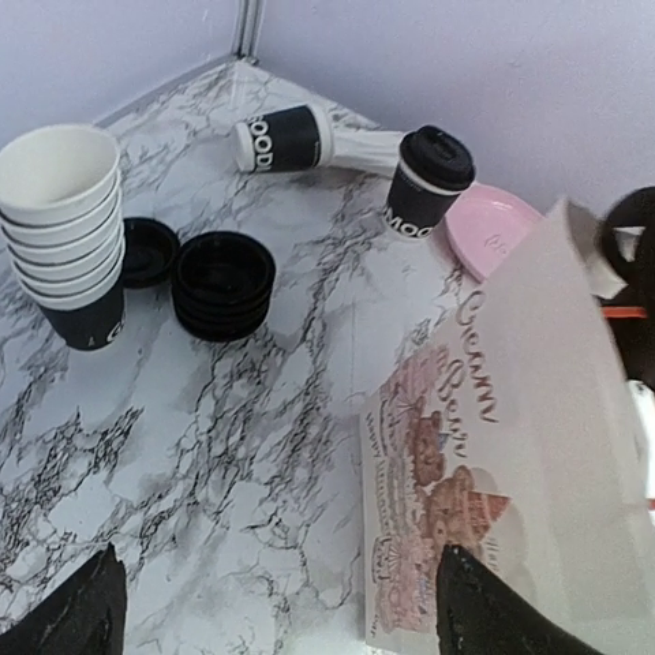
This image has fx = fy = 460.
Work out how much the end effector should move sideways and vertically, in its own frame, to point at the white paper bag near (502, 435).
right 105 mm, down 36 mm
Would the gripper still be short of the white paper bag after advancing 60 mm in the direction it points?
yep
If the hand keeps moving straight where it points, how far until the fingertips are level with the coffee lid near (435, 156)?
408 mm
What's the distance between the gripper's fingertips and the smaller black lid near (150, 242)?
426 mm
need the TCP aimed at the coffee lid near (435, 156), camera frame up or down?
up
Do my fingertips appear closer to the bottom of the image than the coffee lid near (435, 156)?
yep
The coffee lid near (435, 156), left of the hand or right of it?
right
